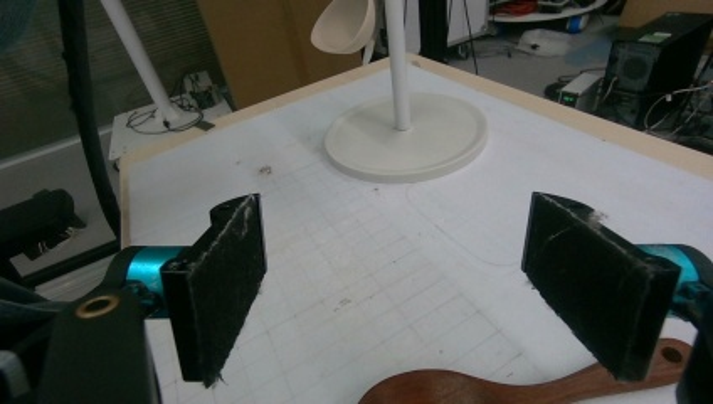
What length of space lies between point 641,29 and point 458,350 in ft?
5.466

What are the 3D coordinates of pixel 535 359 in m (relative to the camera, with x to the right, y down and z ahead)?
(0.116, 0.102, 0.236)

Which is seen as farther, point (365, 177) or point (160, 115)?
point (160, 115)

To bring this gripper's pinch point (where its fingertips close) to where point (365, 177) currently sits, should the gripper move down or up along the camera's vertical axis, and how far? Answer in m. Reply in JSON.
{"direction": "up", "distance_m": 0.033}

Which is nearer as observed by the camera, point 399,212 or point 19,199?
point 399,212

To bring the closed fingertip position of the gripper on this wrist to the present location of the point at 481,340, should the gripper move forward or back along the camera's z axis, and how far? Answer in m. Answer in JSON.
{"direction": "forward", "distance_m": 0.139}

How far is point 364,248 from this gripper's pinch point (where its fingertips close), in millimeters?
228

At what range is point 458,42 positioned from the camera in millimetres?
2353

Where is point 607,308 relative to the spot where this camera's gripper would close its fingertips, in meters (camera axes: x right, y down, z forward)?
(0.040, 0.014, -0.042)

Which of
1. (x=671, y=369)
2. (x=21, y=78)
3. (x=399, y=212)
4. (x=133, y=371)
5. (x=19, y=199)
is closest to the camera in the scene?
(x=133, y=371)

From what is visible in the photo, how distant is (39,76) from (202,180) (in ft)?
8.140

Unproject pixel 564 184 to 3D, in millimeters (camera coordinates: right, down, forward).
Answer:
(205, -17, 360)

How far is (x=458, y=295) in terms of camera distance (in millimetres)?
282

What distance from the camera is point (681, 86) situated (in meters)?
1.403

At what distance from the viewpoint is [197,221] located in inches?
16.19

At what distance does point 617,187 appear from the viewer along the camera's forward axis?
1.128ft

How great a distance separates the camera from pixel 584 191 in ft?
1.143

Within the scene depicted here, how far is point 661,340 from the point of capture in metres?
0.219

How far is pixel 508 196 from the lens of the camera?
360 millimetres

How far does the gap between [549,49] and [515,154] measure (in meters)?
2.249

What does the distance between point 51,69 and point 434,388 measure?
284.9cm

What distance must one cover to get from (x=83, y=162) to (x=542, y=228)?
8.615 feet

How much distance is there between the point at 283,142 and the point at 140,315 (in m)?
0.481

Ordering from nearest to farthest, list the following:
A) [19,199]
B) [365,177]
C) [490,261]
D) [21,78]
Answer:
[490,261] < [365,177] < [19,199] < [21,78]

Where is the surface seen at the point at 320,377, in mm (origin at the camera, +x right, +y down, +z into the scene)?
(-25, 121, 249)

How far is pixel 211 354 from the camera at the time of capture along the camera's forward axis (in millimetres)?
73

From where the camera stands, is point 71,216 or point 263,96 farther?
point 263,96
